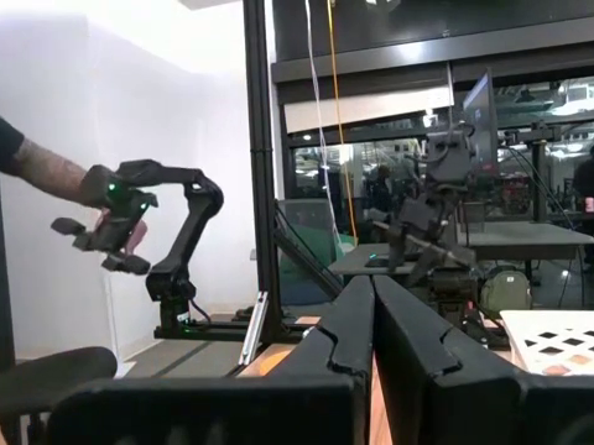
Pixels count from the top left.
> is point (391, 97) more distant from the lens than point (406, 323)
yes
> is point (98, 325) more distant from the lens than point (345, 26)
no
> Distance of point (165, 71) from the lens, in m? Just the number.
3.13
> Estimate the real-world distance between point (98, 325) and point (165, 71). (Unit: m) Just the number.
1.88
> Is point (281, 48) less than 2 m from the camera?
no
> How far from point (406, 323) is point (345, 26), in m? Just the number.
3.53
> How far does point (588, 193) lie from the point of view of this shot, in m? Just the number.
3.02
